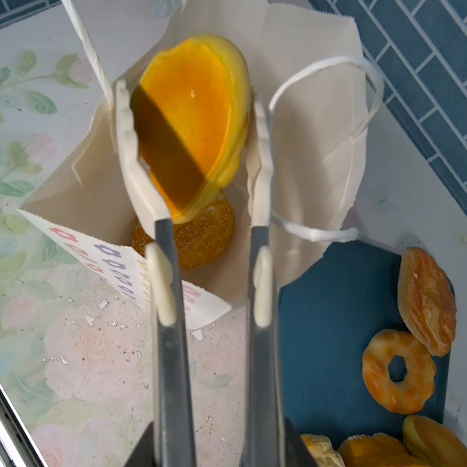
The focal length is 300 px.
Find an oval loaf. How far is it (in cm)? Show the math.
Location: (427, 302)
Opposite edges: (397, 301), (455, 301)
Size in the image = 455 - 397 = 58 px
Physical size ≈ 7.7 cm
Depth = focal length * physical size / size in the image = 300 * 7.7 / 58 = 39.8 cm
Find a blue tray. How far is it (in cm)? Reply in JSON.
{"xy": [329, 353], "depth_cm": 42.6}
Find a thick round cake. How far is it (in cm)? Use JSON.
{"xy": [192, 118], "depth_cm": 13.2}
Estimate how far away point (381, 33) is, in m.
0.486
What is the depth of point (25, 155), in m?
0.419
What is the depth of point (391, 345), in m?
0.415
